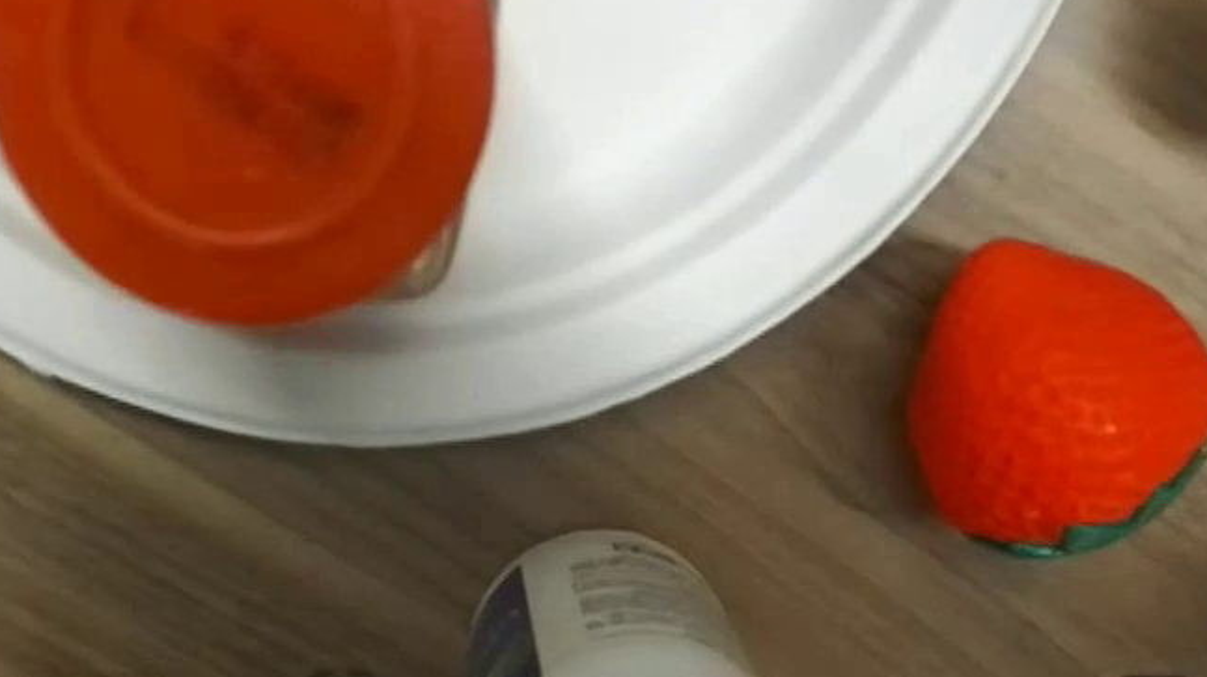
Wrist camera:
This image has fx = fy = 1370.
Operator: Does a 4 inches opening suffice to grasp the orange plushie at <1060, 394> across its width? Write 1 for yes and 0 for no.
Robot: 1
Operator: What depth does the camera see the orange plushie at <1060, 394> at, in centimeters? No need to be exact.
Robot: 19
